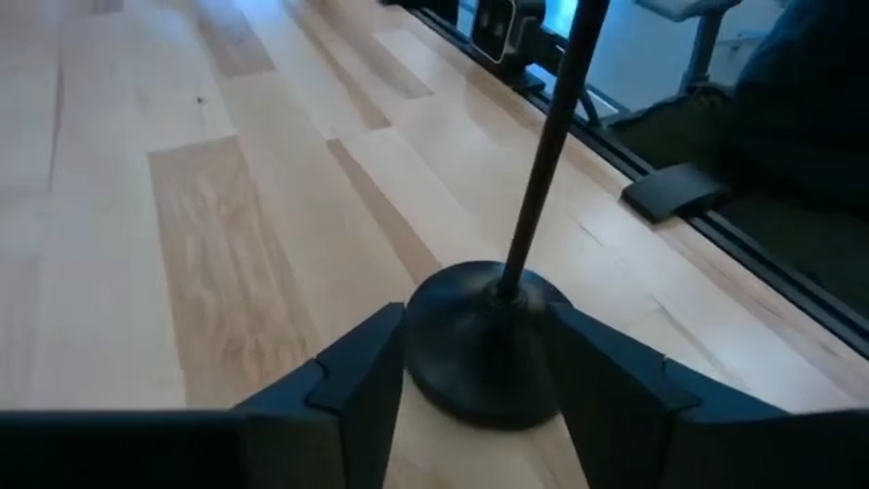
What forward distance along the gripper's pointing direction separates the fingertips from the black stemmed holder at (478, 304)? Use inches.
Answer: 1.9 inches.
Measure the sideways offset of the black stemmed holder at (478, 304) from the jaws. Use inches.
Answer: Right: 0.2 inches.
